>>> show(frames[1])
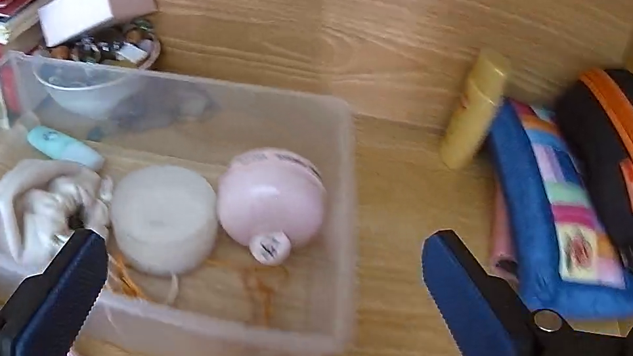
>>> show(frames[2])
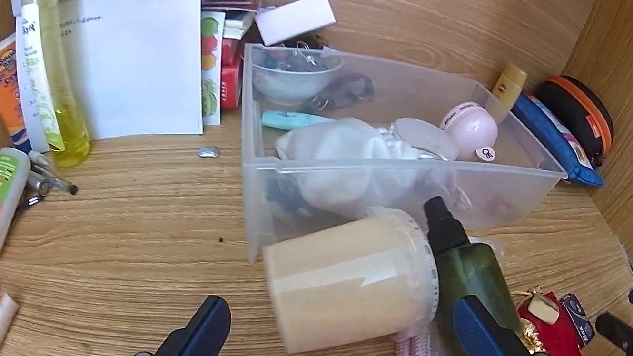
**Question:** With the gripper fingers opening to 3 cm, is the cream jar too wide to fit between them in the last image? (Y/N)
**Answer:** Y

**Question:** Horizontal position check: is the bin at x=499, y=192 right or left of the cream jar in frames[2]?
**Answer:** Right

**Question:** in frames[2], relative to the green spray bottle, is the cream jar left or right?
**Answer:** Left

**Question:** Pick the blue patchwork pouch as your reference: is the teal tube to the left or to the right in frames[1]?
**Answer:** Left

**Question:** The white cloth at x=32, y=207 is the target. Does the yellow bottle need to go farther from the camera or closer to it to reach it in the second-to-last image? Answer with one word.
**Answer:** Closer

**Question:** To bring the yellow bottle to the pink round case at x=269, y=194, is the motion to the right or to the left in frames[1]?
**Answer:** Left

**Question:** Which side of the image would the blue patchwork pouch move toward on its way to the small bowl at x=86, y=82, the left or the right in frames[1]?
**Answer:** Left

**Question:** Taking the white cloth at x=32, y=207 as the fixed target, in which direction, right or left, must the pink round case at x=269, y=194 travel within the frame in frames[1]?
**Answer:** Left

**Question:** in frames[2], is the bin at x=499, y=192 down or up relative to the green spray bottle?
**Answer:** Up

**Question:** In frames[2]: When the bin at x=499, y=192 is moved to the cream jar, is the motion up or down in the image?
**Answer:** Down

